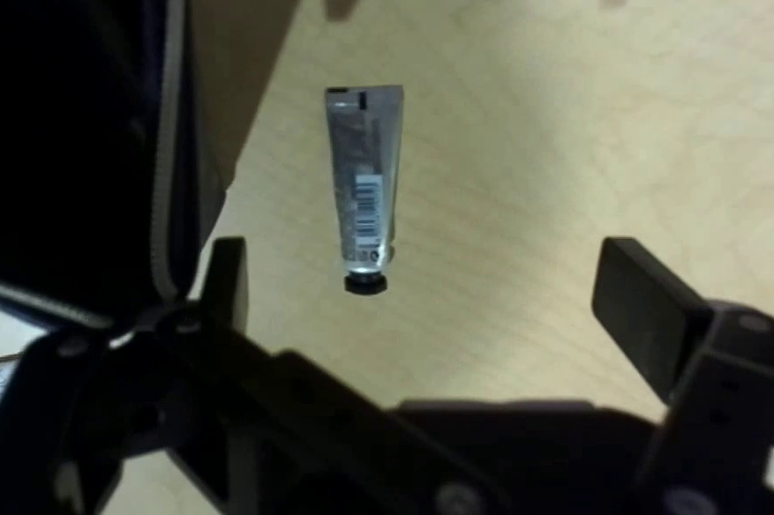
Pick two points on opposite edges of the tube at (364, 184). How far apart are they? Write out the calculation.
Physical size ≈ 8.2 cm
Edges: (364, 86), (364, 294)
Apparent size = 294 − 86 = 208 px
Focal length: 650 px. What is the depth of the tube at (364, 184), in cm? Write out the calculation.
Distance from the camera = focal length × physical size / apparent size = 650 × 8.2 / 208 = 25.6 cm
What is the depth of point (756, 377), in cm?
9.3
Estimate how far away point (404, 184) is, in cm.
25.9
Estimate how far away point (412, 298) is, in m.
0.277
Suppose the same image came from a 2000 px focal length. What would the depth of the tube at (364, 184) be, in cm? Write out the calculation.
Distance from the camera = focal length × physical size / apparent size = 2000 × 8.2 / 208 = 78.8 cm
